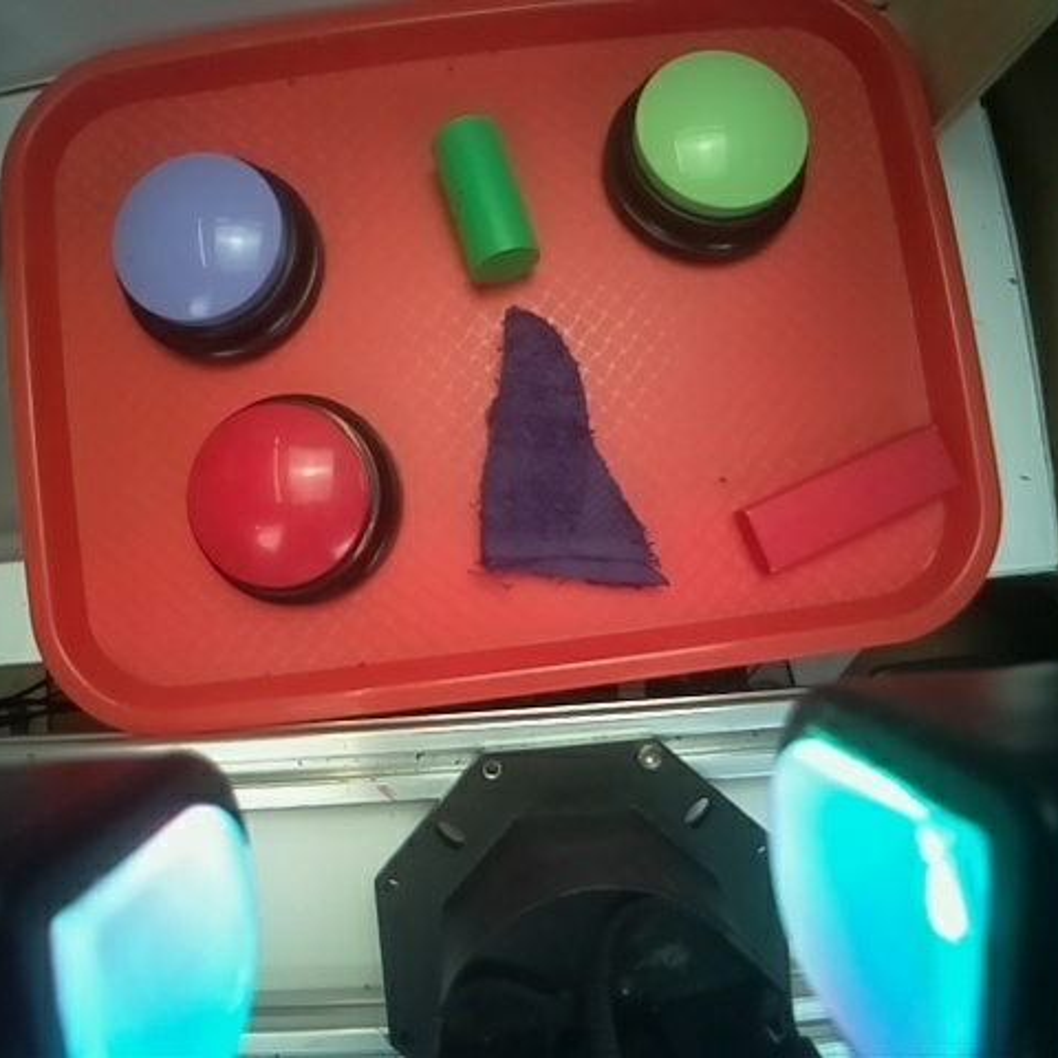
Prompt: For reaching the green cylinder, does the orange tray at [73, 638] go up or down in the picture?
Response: up

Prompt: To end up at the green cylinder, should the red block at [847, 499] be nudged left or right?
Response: left

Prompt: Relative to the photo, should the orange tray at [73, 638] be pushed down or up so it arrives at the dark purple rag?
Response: up

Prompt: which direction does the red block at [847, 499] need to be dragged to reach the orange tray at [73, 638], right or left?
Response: left

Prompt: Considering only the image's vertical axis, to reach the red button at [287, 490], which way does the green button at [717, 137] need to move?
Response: down

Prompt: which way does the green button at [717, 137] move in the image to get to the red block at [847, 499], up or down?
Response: down

